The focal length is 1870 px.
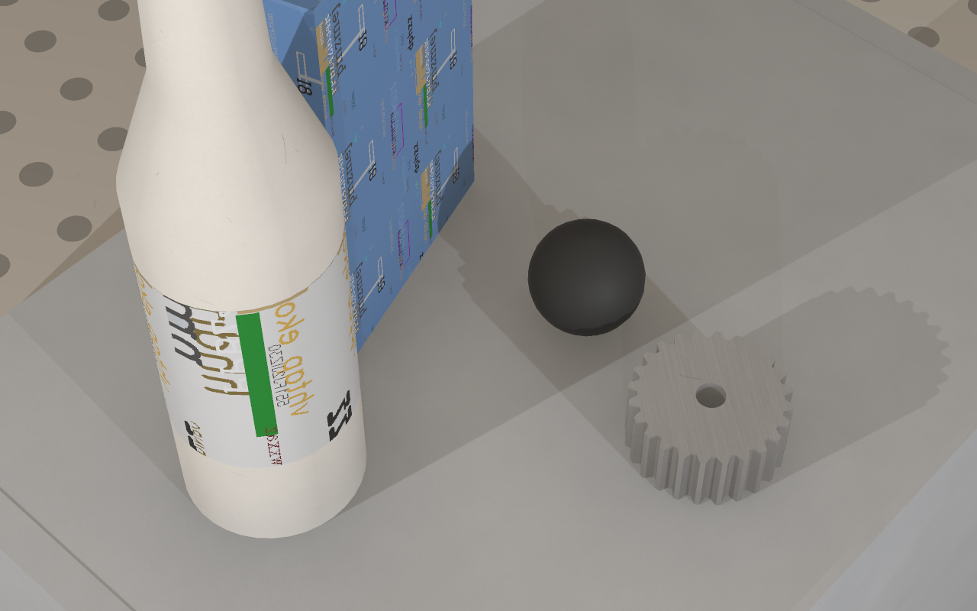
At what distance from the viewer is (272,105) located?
1.553 feet

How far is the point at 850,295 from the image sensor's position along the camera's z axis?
655mm

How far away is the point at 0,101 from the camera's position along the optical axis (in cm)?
111.6

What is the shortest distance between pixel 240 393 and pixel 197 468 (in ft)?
0.17

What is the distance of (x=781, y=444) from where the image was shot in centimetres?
59.9

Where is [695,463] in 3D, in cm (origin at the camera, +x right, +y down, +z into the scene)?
(6.5, 4.9, 58.8)

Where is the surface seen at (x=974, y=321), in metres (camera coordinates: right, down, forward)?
(0.168, 0.006, 0.647)

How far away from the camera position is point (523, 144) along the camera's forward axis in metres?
0.70

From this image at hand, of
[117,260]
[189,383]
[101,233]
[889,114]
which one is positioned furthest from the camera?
[101,233]

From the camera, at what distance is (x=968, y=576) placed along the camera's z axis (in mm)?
766

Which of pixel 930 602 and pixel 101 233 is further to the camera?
pixel 101 233

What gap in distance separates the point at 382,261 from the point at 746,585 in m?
0.16

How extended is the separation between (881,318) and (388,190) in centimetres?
17.8

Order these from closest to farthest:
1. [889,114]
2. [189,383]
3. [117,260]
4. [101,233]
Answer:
[189,383], [117,260], [889,114], [101,233]

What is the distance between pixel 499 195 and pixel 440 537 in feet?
0.48

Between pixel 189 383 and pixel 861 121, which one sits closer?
pixel 189 383

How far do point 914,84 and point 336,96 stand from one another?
273mm

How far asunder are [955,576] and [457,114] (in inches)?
10.93

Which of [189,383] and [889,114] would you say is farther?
[889,114]

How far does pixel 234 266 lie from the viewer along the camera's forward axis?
19.29 inches

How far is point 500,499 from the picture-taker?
0.60 meters

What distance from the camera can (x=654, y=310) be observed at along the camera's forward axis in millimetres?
651

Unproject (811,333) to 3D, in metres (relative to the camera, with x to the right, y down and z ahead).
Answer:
(0.111, 0.010, 0.644)
